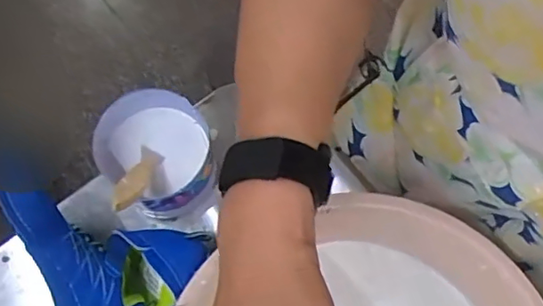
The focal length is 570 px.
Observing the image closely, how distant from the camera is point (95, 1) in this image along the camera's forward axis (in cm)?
158.0

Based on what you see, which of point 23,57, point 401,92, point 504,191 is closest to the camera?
point 504,191

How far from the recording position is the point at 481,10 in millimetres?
262

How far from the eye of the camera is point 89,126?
145.7 centimetres

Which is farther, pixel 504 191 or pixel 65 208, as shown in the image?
pixel 65 208

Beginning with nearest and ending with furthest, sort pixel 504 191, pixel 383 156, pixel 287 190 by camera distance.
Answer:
pixel 287 190, pixel 504 191, pixel 383 156

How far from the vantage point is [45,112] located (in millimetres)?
1415

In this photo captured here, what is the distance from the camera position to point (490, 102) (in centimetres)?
31.6

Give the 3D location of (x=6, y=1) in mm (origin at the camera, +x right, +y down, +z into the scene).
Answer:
(-665, -381, 1427)

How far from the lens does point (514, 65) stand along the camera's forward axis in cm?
27.4

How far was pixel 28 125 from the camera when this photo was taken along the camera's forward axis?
4.588 ft

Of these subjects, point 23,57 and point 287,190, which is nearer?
point 287,190

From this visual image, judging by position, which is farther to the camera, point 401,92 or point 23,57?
point 23,57

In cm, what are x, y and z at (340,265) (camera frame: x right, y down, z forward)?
(6.3, 10.3, 52.0)

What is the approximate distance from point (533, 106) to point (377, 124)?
27.3cm

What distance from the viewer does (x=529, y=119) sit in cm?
29.8

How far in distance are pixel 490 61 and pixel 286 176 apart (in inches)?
4.68

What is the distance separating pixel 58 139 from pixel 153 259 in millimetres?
1030

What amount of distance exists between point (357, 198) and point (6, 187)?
121.6cm

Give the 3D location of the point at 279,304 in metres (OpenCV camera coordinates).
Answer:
(0.004, 0.067, 0.250)

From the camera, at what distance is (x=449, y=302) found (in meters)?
0.513

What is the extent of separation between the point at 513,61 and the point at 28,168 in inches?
53.35

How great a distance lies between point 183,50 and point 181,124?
97.0cm
